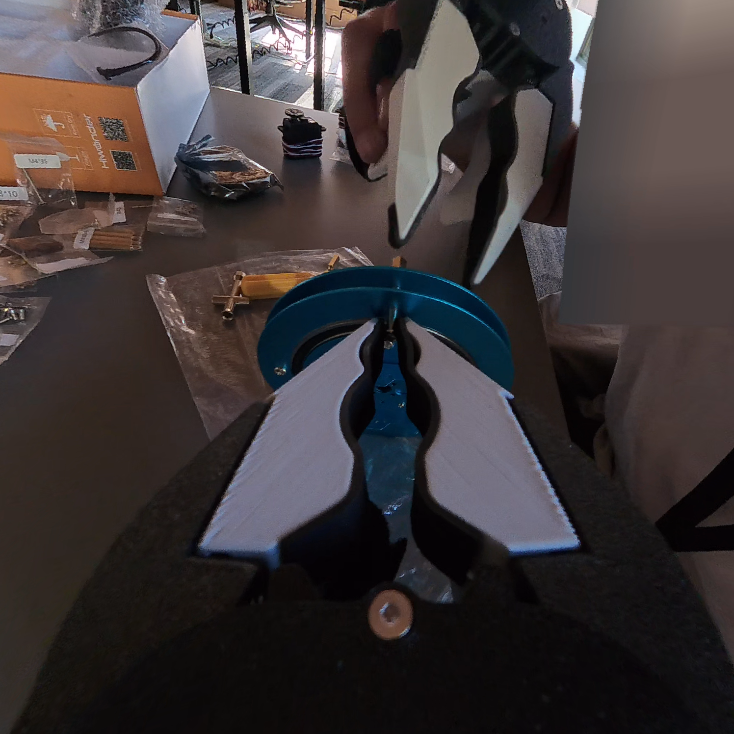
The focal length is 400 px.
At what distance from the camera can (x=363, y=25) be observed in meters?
0.182

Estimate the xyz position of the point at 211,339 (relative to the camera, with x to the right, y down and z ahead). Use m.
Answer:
(-0.102, -0.019, 0.275)

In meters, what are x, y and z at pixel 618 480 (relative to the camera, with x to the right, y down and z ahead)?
(0.224, 0.100, 0.334)

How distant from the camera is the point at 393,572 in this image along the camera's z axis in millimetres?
191

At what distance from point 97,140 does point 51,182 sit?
55 millimetres

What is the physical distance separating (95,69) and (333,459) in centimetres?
54.0

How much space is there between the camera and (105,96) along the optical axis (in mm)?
317

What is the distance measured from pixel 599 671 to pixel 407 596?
0.025 metres

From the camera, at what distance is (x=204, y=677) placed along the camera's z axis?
0.158 ft

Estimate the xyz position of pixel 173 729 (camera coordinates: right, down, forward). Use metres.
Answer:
(-0.020, 0.038, 0.045)

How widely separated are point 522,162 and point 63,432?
26.4cm

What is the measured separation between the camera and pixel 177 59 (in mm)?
430

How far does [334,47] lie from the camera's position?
388.7 cm

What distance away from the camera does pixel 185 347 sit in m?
0.267

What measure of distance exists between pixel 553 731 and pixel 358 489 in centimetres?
4.2

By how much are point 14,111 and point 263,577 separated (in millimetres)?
423

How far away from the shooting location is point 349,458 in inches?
3.13

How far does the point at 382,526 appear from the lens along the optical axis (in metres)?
0.204
